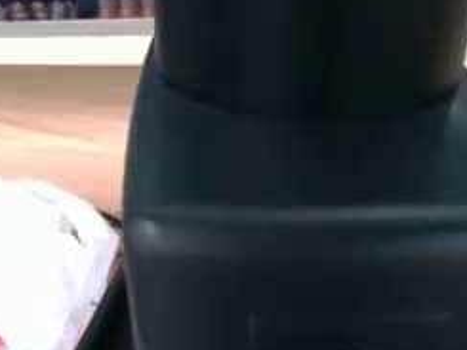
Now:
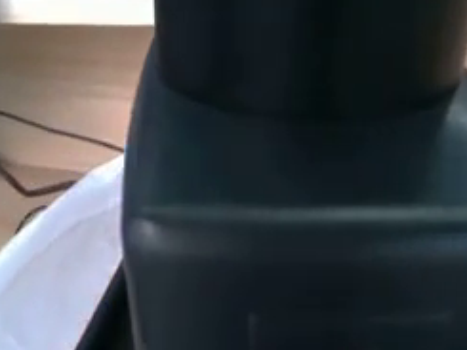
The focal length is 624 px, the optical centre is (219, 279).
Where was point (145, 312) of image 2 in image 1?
on the gripper
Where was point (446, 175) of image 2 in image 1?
on the gripper
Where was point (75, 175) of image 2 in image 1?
out of view
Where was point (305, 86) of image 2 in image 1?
on the gripper
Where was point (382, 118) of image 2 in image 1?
on the gripper
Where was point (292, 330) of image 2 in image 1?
on the gripper
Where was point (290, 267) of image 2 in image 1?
on the gripper
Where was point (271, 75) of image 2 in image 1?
on the gripper
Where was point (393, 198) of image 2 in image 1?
on the gripper
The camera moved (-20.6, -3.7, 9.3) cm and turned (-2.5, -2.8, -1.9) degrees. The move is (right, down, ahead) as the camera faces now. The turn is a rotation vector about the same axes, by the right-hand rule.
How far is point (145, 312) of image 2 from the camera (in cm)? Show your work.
In image 1: it moves with the camera, so can't triangulate
Depth ~ 5.4 cm
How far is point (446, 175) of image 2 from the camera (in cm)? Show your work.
In image 1: it moves with the camera, so can't triangulate
Depth ~ 5.3 cm
